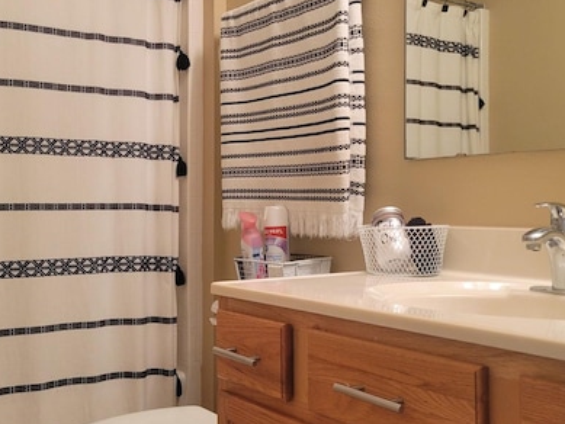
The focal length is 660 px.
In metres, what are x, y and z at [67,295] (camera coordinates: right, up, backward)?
(-0.64, -0.25, -1.92)

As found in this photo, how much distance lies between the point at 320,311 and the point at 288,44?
953 mm

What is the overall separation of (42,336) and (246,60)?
1.00 m

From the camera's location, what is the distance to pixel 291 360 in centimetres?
107

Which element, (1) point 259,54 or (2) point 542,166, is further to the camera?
(1) point 259,54

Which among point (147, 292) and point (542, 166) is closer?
point (542, 166)

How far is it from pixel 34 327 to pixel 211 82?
947mm

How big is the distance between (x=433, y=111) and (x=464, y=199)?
210 millimetres

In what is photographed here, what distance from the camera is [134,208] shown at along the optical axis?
6.65 feet

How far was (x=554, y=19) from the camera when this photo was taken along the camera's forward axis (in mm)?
1262

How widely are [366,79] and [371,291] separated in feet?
2.23

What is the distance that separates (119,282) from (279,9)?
94 cm

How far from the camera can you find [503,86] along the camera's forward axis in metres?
1.34

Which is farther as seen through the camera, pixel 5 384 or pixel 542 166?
pixel 5 384

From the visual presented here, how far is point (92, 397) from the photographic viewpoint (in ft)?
6.50

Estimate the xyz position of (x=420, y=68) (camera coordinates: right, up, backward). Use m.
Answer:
(0.31, 0.32, -1.49)

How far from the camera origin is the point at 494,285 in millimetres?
1225

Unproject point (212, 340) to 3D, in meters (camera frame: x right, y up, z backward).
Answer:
(-0.23, -0.42, -2.12)

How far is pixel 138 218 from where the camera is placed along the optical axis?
2036 millimetres

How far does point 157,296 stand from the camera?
2.07 m

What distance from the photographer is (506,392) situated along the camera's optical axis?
29.9 inches
